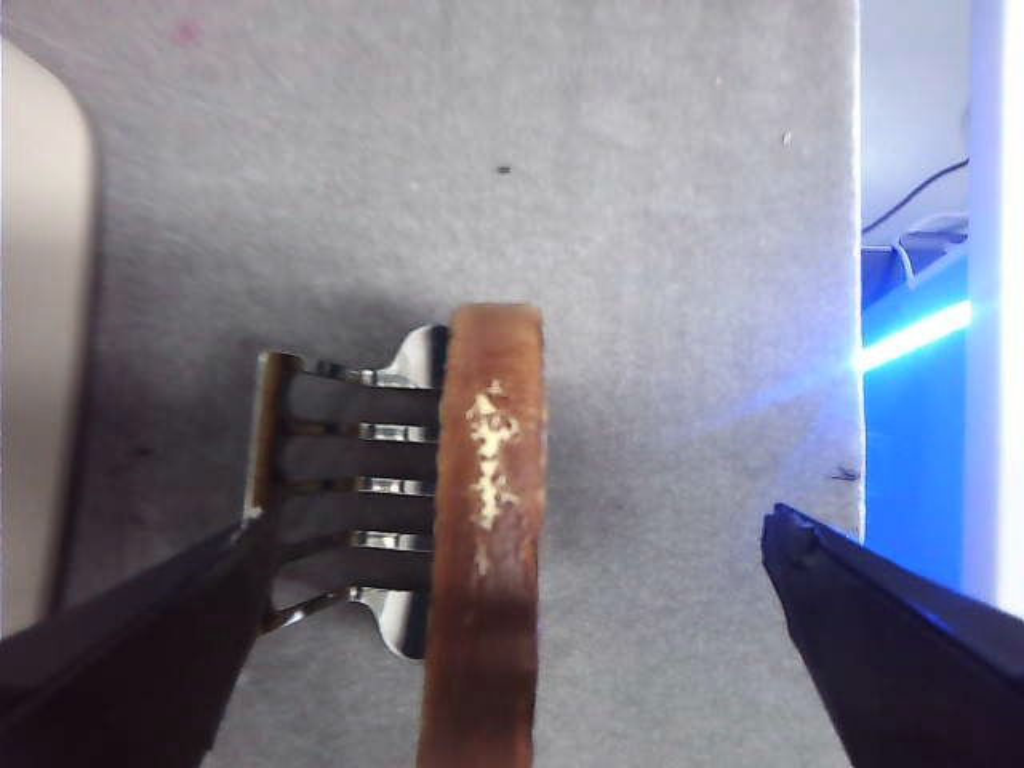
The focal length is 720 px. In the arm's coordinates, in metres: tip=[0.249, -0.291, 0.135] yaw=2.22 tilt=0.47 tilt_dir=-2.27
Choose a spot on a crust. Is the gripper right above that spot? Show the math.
Crust: at (488, 530)
Spot straight below the gripper: (523, 531)
Offset right in the picture ≈ -0.003 m
Offset up in the picture ≈ 0.002 m
Picture right, in the arm's axes = (cos(yaw), sin(yaw)) = (cos(2.22), sin(2.22)) = (-0.605, 0.797)
Picture up, in the arm's axes = (-sin(yaw), cos(yaw)) = (-0.797, -0.605)
Move = offset right × picture right + offset up × picture up = -0.003 × (-0.605, 0.797) + 0.002 × (-0.797, -0.605) = (0.000, -0.004) m
New position = tip + move = (0.249, -0.291) + (0.000, -0.004) = (0.249, -0.295) m
Distance to move = √(0.000² + (-0.004)²) = 0.004 m
Lined up (within 0.02 m)? 0.004 < 0.02, so yes
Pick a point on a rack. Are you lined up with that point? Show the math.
Rack: at (344, 482)
Spot straight below the gripper: (523, 531)
Offset right in the picture ≈ -0.078 m
Offset up in the picture ≈ 0.005 m
Picture right, in the arm's axes = (cos(yaw), sin(yaw)) = (cos(2.22), sin(2.22)) = (-0.605, 0.797)
Picture up, in the arm's axes = (-sin(yaw), cos(yaw)) = (-0.797, -0.605)
Move = offset right × picture right + offset up × picture up = -0.078 × (-0.605, 0.797) + 0.005 × (-0.797, -0.605) = (0.043, -0.065) m
New position = tip + move = (0.249, -0.291) + (0.043, -0.065) = (0.292, -0.356) m
Distance to move = √(0.043² + (-0.065)²) = 0.078 m
Lined up (within 0.02 m)? 0.078 ≥ 0.02, so no
